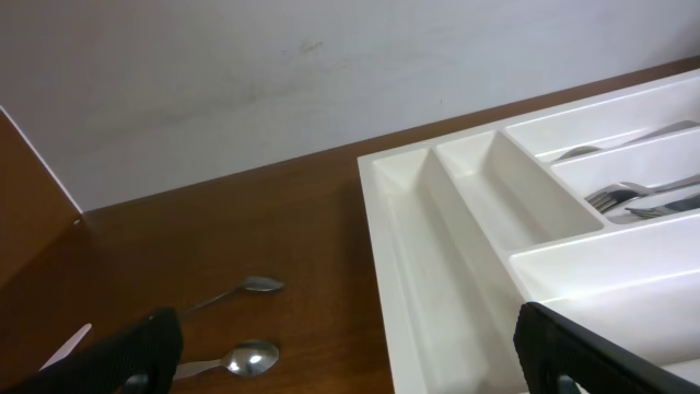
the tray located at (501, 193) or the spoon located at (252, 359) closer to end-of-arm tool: The spoon
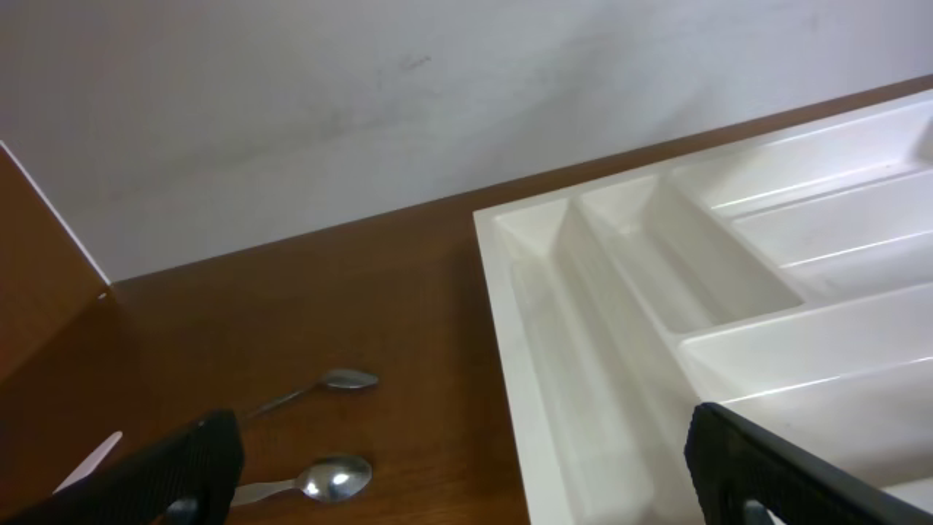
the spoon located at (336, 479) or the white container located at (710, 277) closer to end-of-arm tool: The spoon
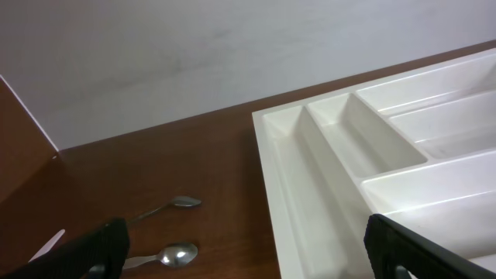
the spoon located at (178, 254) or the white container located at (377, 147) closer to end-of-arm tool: The spoon
